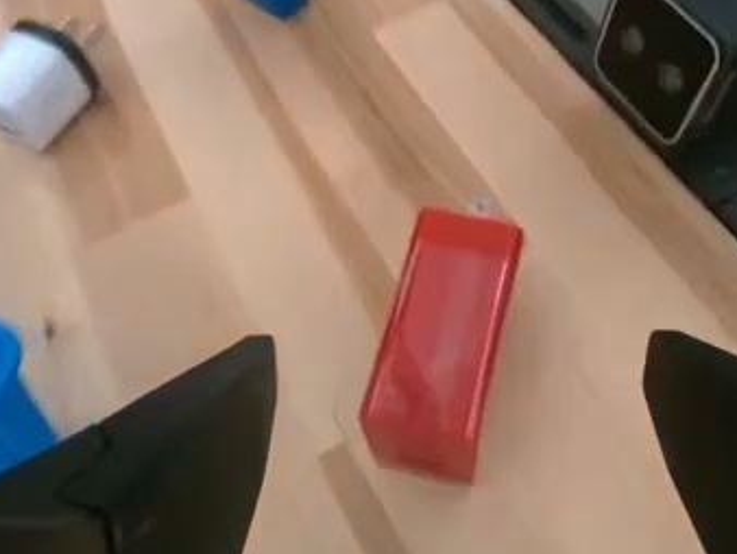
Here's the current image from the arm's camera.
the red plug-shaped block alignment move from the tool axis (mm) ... 4 to the left, 25 down
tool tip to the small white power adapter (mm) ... 200
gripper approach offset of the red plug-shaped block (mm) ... 40
